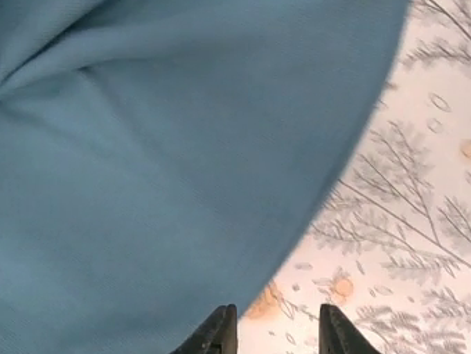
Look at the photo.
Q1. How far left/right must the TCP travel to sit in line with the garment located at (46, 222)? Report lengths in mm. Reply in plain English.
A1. The TCP must translate sideways to align with the garment, by 127 mm left.

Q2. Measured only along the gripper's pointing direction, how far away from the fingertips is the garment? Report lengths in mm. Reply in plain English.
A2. The approach depth from the fingertips to the garment is about 117 mm.

